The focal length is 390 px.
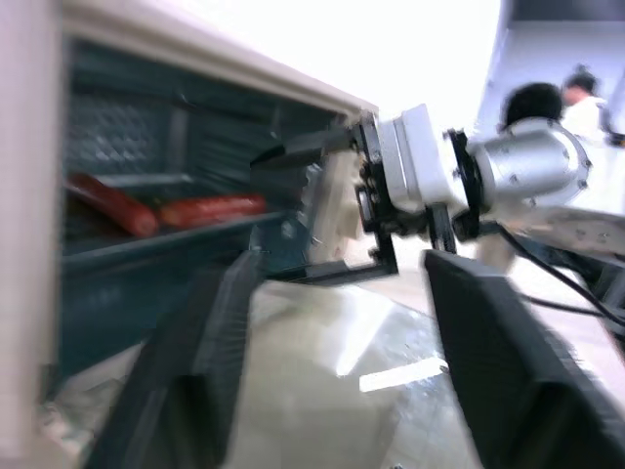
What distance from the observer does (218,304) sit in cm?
6.8

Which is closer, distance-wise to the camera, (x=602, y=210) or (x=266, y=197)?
(x=602, y=210)

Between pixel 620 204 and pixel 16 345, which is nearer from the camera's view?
pixel 16 345

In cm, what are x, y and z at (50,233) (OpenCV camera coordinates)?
(-9.2, -0.1, 13.5)

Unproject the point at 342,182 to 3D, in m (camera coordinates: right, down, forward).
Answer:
(0.030, -0.051, 0.366)

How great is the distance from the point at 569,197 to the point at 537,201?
0.69 inches

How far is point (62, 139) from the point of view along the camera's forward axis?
0.130 metres

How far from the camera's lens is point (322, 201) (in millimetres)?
373

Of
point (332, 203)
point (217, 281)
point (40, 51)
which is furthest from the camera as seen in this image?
point (332, 203)

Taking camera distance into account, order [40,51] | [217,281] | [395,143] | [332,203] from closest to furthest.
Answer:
1. [217,281]
2. [40,51]
3. [395,143]
4. [332,203]

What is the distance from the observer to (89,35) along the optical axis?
4.81 inches

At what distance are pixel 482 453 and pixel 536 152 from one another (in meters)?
0.199

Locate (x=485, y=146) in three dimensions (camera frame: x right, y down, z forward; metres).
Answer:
(0.102, -0.053, 0.223)

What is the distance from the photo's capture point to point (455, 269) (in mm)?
82

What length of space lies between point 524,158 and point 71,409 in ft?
0.868

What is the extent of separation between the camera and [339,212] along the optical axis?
1.219ft

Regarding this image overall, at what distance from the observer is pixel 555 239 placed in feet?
0.847

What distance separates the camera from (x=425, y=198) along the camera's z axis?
7.87 inches

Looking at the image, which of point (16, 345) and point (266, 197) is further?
point (266, 197)

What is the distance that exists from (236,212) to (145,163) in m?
0.180

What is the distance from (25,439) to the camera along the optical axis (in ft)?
0.505

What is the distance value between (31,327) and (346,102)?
233 millimetres

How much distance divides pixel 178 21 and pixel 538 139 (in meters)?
0.200
